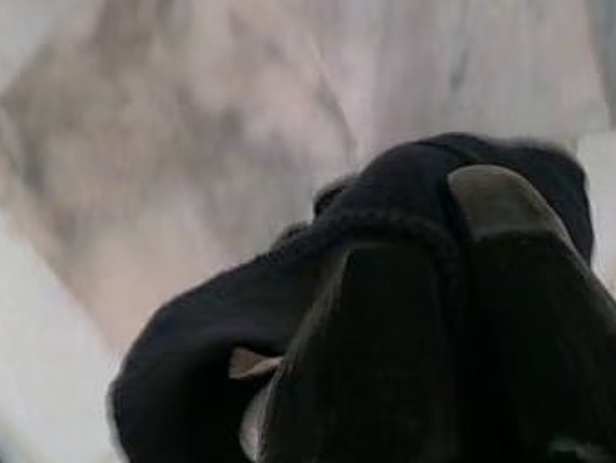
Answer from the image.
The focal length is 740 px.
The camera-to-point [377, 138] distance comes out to 69.8 centimetres.
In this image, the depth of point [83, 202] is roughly 70.3 centimetres.
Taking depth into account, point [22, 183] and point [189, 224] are 16.7 centimetres apart.
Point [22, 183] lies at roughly 70.9 centimetres from the camera.
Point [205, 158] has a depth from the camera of 70.4 centimetres.
